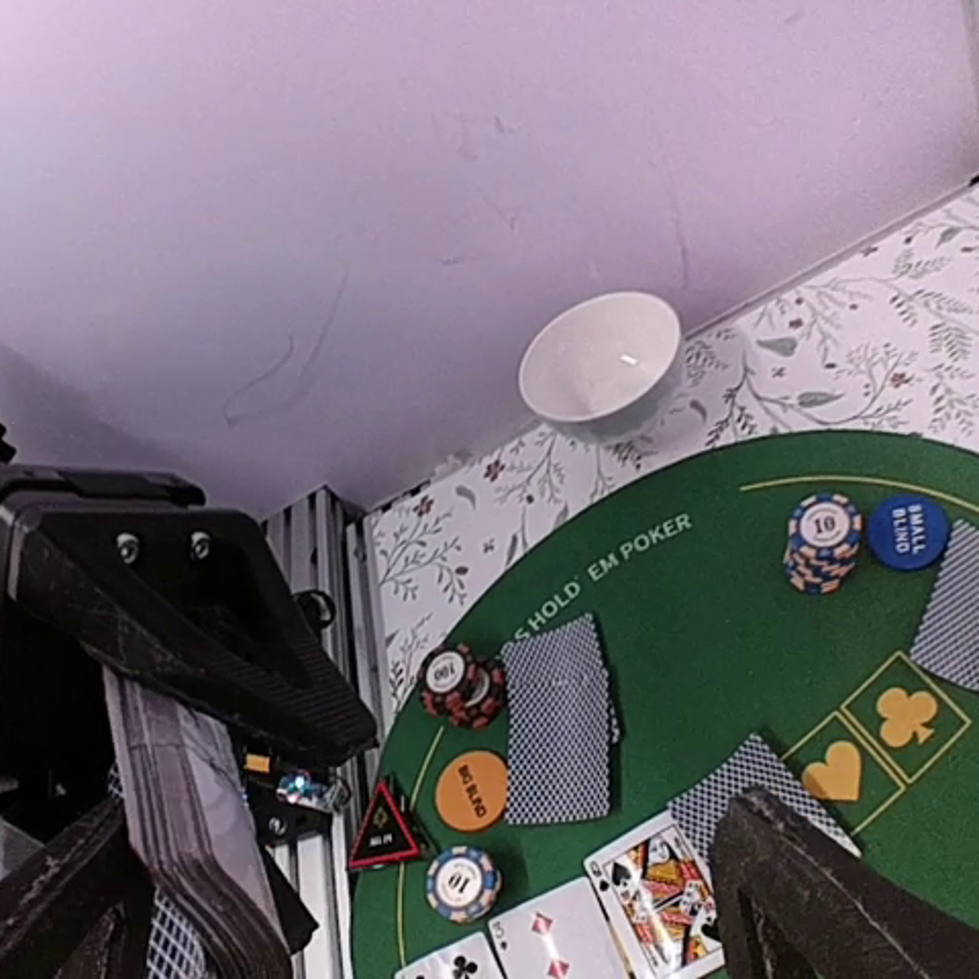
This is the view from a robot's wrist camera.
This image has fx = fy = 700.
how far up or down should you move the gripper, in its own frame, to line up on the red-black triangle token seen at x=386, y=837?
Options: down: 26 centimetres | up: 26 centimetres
down: 26 centimetres
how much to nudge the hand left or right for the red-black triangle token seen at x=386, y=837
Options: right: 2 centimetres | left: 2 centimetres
left: 2 centimetres
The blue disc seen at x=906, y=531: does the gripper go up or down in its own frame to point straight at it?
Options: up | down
down
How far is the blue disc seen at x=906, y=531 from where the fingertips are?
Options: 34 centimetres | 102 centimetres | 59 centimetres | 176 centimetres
34 centimetres
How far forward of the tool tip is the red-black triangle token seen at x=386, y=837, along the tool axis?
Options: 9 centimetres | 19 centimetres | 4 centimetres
19 centimetres
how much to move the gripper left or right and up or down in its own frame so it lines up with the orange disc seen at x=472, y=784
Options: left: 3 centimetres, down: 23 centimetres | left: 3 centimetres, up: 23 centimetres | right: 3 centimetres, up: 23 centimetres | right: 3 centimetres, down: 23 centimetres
right: 3 centimetres, down: 23 centimetres
